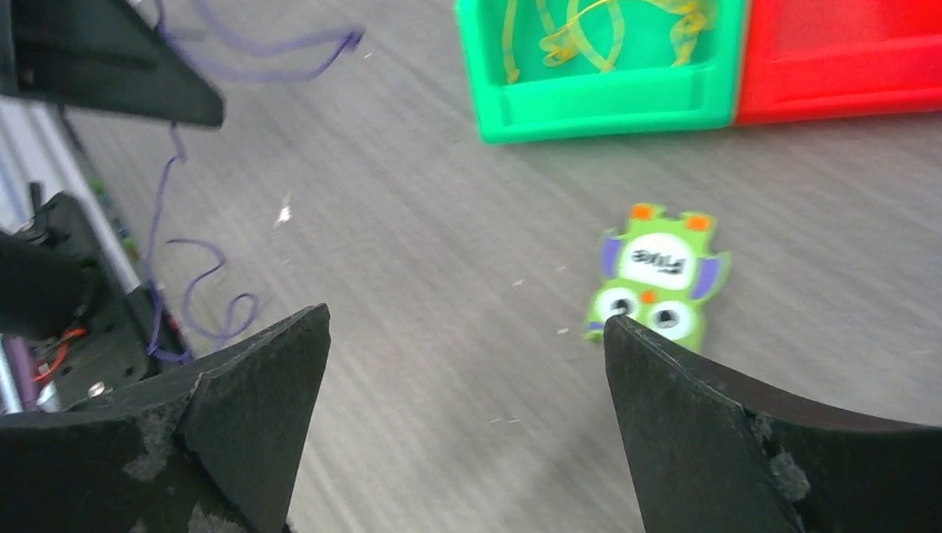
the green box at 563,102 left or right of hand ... right
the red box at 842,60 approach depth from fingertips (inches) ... 4.2
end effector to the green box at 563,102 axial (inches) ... 5.1
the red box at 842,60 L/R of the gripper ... right
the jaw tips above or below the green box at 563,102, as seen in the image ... below
